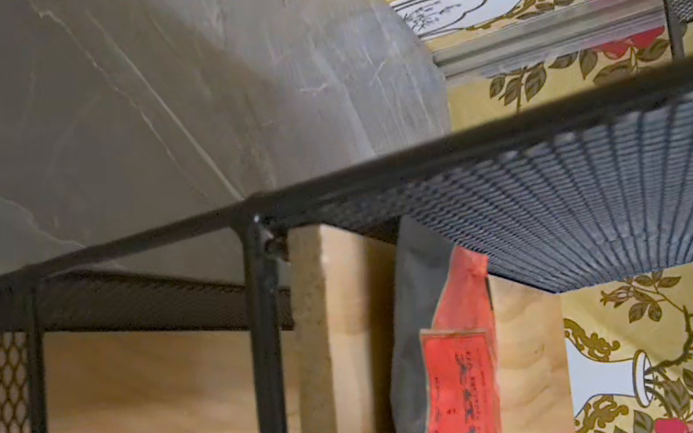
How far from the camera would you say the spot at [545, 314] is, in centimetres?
It's 29.6 cm away.
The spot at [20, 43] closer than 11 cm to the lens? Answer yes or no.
no
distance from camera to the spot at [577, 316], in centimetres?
Estimated at 76.8 cm.
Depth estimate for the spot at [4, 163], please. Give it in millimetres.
228 mm from the camera.
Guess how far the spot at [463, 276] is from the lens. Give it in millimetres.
I'd estimate 156 mm.
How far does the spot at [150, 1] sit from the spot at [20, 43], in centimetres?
Somewhere around 9.1 cm.
